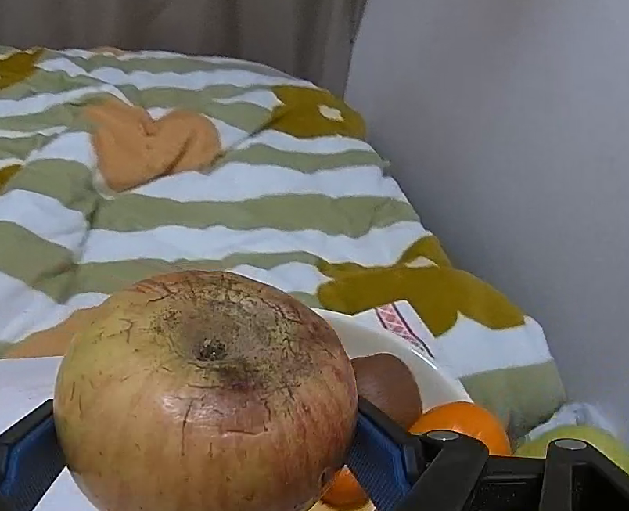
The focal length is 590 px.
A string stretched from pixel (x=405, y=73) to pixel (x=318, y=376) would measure 111 cm.
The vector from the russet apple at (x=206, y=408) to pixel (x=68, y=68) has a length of 106 cm.
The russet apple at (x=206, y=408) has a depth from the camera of 11 cm.
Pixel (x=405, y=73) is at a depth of 114 cm.
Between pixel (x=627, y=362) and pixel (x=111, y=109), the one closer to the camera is pixel (x=627, y=362).
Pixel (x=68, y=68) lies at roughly 99 cm from the camera.
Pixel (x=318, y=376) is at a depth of 12 cm.
